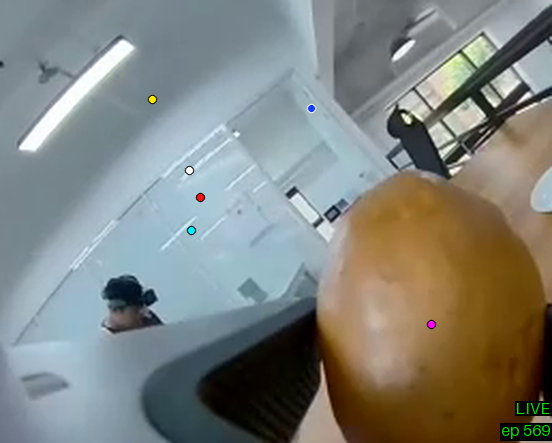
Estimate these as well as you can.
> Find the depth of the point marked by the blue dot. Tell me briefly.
About 11.7 ft from the camera.
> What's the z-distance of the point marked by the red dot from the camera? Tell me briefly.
Looks like 12.1 ft.
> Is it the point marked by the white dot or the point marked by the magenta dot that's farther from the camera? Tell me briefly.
The point marked by the white dot.
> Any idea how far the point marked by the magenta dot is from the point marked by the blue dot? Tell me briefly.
Around 12.3 ft, point to point.
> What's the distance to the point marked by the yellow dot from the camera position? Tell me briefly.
Roughly 12.3 ft from the viewpoint.
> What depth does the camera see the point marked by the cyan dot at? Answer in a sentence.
That's 12.1 ft.
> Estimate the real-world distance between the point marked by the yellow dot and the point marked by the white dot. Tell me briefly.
Just about 3.0 ft.
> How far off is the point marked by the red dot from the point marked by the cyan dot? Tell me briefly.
1.1 ft or so.
